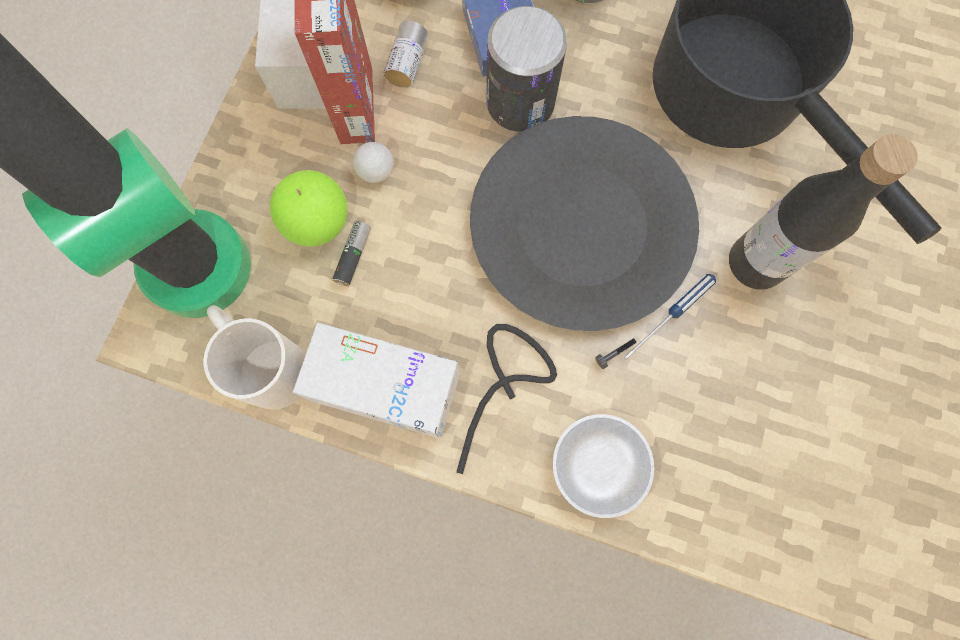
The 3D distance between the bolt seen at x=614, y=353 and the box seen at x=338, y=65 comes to 365 mm.
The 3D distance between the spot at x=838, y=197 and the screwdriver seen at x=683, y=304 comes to 185 mm.
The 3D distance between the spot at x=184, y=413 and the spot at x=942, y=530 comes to 1345 mm.
